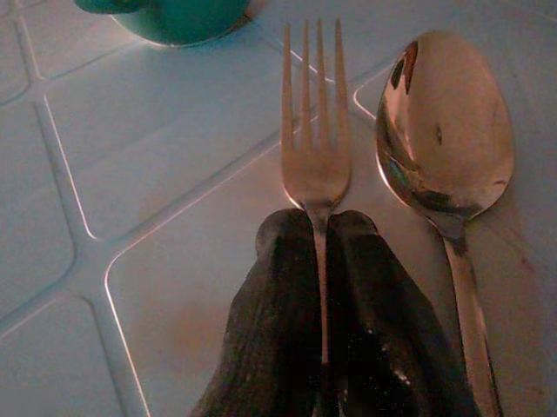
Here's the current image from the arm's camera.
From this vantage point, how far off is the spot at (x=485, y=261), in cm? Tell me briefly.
Depth: 10.1 centimeters.
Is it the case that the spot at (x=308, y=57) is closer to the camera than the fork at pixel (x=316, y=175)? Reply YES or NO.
NO
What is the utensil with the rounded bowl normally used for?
It is normally used for scooping up, stirring or eating food such as soup.
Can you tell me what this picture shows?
A fork and a spoon lie side by side on a pale surface with a pattern of raised or grooved lines, with dark gripper fingers around the fork's handle and part of a green object at the top edge.
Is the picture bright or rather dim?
It is rather dim, with grainy, muted colours.
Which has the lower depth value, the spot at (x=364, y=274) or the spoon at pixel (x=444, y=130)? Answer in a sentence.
It looks like the spot at (x=364, y=274) is nearer.
